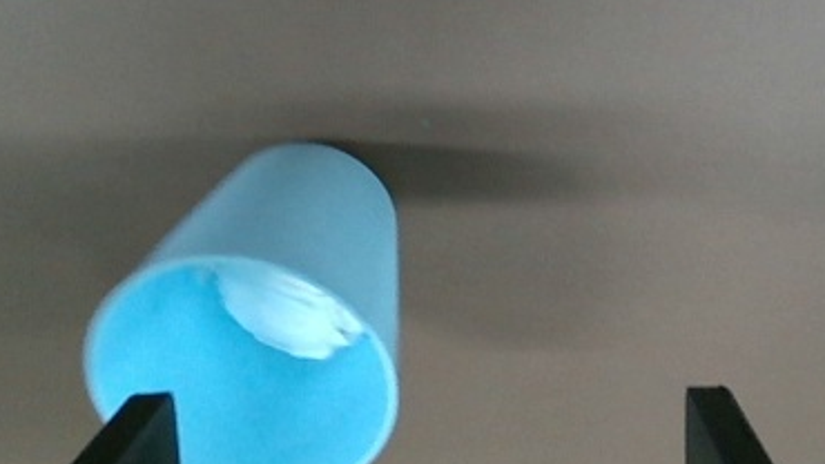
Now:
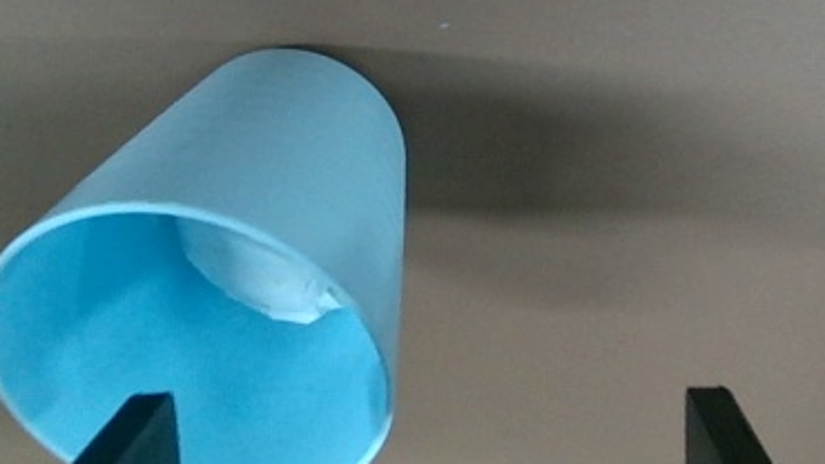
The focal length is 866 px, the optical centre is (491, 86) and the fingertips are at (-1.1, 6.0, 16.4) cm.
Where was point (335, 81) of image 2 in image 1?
[342, 166]
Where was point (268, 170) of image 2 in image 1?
[289, 226]
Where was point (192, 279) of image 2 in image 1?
[232, 329]
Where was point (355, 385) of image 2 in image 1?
[367, 398]
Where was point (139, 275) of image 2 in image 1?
[189, 328]
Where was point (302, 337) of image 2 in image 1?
[320, 369]
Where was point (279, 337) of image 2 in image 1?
[302, 370]
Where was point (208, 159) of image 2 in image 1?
[239, 222]
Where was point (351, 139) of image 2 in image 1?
[355, 210]
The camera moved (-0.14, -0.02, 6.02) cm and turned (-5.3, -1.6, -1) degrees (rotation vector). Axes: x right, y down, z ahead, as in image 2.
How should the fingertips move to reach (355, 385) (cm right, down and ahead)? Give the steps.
Same point in image 1: (367, 398)
Lens distortion: small
With the camera's turn undone = (367, 398) rotated by (5.3, 1.6, 1) degrees = (390, 307)
Parallax in y = 307 − 385 = -78 px
Pixels from centre = 307 − 86 = 221 px
Depth = (focal length × move down − pixels from centre × move ahead) ÷ parallax = (866 × (-0.02) − 221 × 6.02) ÷ (-78) = (-17.32 − 1330.42) ÷ (-78) = -1347.74 ÷ (-78) = 17.3 cm
Right of the camera = (x − centre x) × depth ÷ focal length = (355 − 491) × 17.3 ÷ 866 = -2.7 cm
Down from the camera = (y − centre y) × depth ÷ focal length = (385 − 86) × 17.3 ÷ 866 = 6.0 cm
From the fingertips = (right, down, depth) − fingertips = (-2.7, 6.0, 17.3) − (-1.1, 6.0, 16.4) = (-1.6, 0.0, 0.9) cm
Between the fingers? maybe
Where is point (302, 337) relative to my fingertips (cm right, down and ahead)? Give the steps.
Same point in image 1: (320, 369)
Lens distortion: small
With the camera's turn undone = (320, 369) rotated by (5.3, 1.6, 1) degrees = (345, 279)
Parallax in y = 279 − 337 = -58 px
Pixels from centre = 279 − 86 = 193 px
Depth = (focal length × move down − pixels from centre × move ahead) ÷ parallax = (866 × (-0.02) − 193 × 6.02) ÷ (-58) = (-17.32 − 1161.86) ÷ (-58) = -1179.18 ÷ (-58) = 20.3 cm
Right of the camera = (x − centre x) × depth ÷ focal length = (302 − 491) × 20.3 ÷ 866 = -4.4 cm
Down from the camera = (y − centre y) × depth ÷ focal length = (337 − 86) × 20.3 ÷ 866 = 5.9 cm
From the fingertips = (right, down, depth) − fingertips = (-4.4, 5.9, 20.3) − (-1.1, 6.0, 16.4) = (-3.3, -0.1, 3.9) cm
Between the fingers? no
